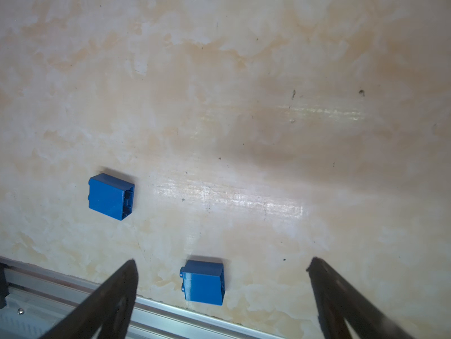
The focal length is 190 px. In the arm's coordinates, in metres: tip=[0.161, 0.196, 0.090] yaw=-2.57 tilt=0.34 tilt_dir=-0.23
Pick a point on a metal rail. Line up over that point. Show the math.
Metal rail: pixel (155, 310)
Where the gripper would land: (242, 201)
Offset right in the picture ≈ -0.101 m
Offset up in the picture ≈ -0.141 m
Picture right, in the arm's axes = (cos(yaw), sin(yaw)) = (cos(-2.57), sin(-2.57)) = (-0.841, -0.541)
Picture up, in the arm's axes = (-sin(yaw), cos(yaw)) = (0.541, -0.841)
Move = offset right × picture right + offset up × picture up = -0.101 × (-0.841, -0.541) + (-0.141) × (0.541, -0.841) = (0.009, 0.173) m
Goal = tip + move = (0.161, 0.196) + (0.009, 0.173) = (0.170, 0.369) m
Distance to move = √(0.009² + 0.173²) = 0.173 m
Already lined up (within 0.02 m)? 0.173 ≥ 0.02, so no
